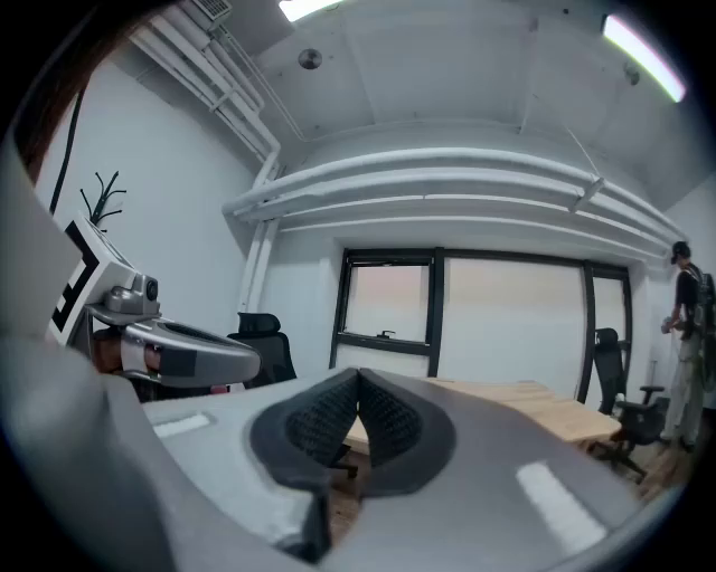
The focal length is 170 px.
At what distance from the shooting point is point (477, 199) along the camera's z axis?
3.480 feet

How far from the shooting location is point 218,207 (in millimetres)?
1403

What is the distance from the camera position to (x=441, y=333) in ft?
4.263

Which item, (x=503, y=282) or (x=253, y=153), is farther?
(x=253, y=153)

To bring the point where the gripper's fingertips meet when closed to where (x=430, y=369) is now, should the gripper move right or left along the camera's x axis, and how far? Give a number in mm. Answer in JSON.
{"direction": "right", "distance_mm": 599}

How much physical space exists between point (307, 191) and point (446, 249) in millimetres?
1346

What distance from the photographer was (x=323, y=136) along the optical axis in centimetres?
167.8

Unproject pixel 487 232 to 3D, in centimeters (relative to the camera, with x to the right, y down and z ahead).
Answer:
(101.3, -41.5, 112.1)

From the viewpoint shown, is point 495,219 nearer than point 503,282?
Yes

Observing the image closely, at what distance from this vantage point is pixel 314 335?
1.411 meters

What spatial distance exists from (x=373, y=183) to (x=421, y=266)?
34.20 inches

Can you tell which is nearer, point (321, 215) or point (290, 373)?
point (290, 373)

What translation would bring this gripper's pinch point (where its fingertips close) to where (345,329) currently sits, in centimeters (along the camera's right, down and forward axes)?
(-13.4, 39.0, 156.2)

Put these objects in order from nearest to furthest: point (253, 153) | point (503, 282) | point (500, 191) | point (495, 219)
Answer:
point (500, 191), point (495, 219), point (503, 282), point (253, 153)

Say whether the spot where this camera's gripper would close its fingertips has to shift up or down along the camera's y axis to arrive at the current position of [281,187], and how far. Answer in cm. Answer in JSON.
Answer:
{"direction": "up", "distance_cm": 81.9}

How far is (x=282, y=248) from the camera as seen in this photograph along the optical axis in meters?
1.740

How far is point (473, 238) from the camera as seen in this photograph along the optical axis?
3.965 feet

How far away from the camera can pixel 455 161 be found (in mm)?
770

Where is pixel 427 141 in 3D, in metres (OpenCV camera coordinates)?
(0.717, -1.505, 1.376)

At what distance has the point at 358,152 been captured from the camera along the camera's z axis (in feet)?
5.236

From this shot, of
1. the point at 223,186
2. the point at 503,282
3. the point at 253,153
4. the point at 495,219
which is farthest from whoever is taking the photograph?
the point at 253,153

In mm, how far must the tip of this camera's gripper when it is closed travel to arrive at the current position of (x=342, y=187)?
1331

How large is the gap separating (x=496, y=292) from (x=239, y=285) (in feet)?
8.722

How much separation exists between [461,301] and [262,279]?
186.3cm

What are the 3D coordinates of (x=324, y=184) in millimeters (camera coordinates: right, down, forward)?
(-294, -865, 1316)

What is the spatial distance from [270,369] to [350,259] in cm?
122.5

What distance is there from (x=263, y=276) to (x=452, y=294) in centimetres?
177.7
